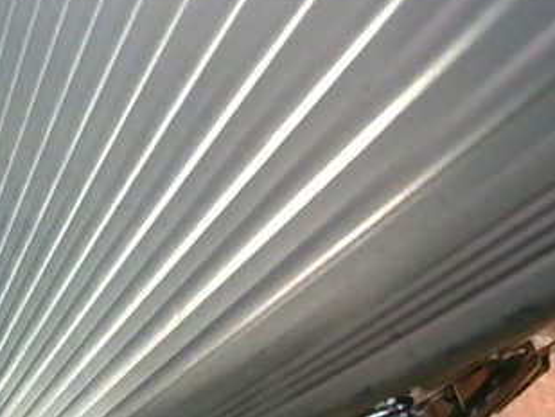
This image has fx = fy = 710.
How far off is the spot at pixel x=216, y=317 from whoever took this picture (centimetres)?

8 cm

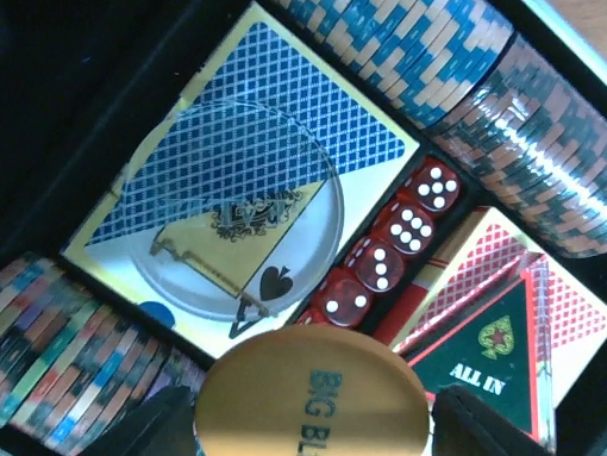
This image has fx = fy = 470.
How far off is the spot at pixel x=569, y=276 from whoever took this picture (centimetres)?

15 cm

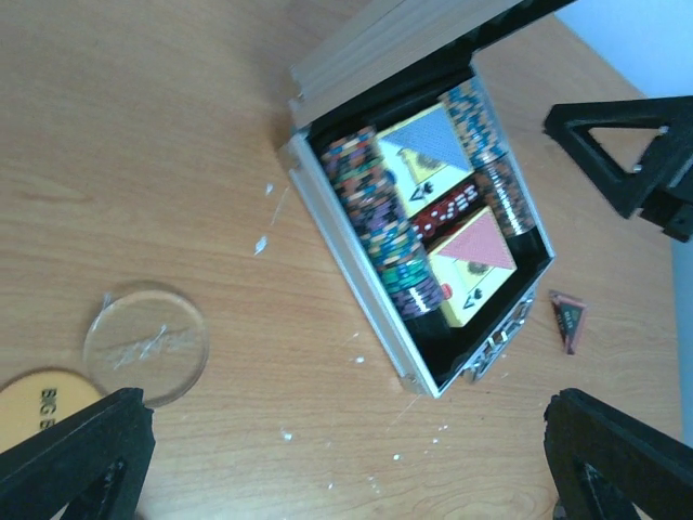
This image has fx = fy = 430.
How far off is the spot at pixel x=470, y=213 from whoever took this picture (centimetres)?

36 cm

